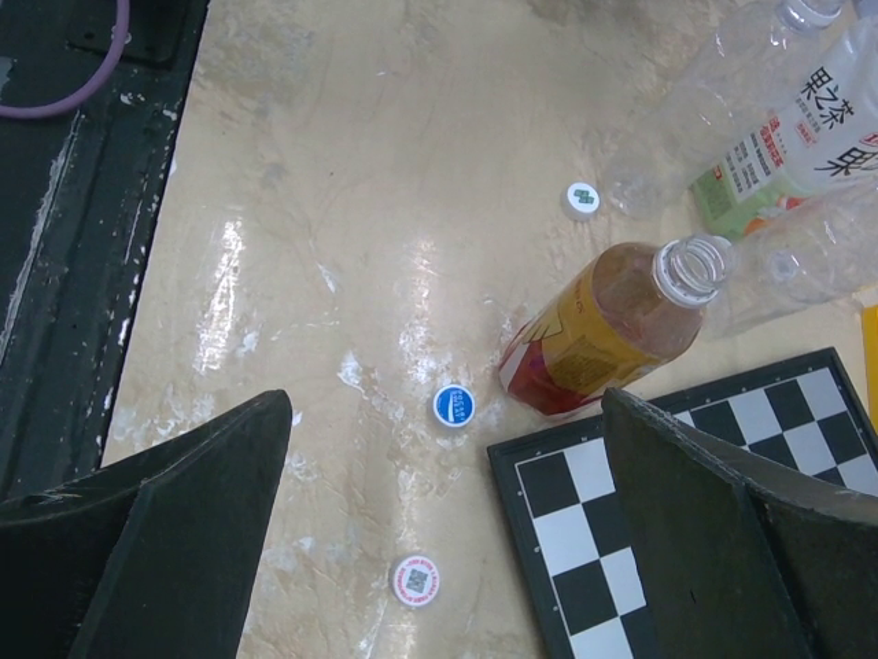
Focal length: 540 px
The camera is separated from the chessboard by 41.3cm.
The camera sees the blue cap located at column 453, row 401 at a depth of 36.0cm.
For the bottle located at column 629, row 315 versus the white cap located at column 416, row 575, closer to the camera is the bottle.
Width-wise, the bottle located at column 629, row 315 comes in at 6.0cm.
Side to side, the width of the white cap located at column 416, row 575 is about 2.8cm.
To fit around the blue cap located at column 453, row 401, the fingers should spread 2.8cm.
